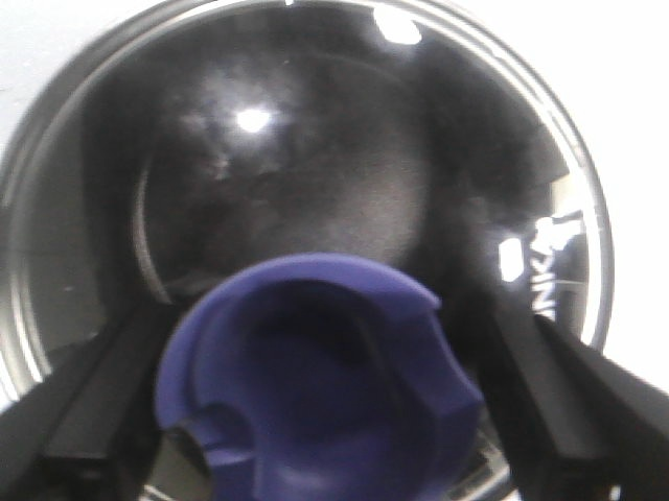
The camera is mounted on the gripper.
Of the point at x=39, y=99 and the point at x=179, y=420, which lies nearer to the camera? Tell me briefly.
The point at x=179, y=420.
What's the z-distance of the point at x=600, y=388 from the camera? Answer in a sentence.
The camera is 8.4cm from the point at x=600, y=388.
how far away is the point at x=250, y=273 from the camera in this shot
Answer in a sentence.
It's 8.8cm away.
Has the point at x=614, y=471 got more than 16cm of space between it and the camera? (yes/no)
No
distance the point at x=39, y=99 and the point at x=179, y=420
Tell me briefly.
Looks like 8.6cm.
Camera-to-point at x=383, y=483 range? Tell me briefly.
Roughly 9.7cm from the viewpoint.
